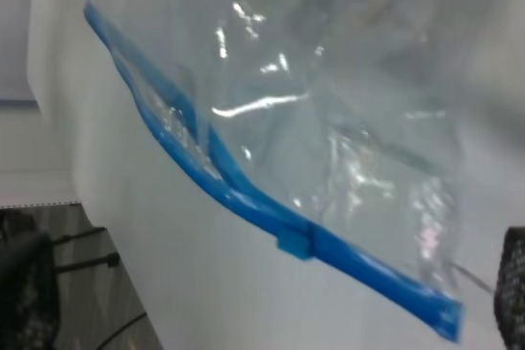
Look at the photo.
(1) How far am I from the small blue slider at (x=296, y=243), measured at the fingertips?
Solution: The small blue slider at (x=296, y=243) is 4.3 cm away.
(2) Q: in the tool frame, how should the end effector translate to align with the bag at (x=337, y=80)?
Solution: Go 3.0 cm right and 0.1 cm up.
(3) In the approach direction, what's the distance between the fingertips and the bag at (x=337, y=80)?
Solution: Roughly 11.4 cm.
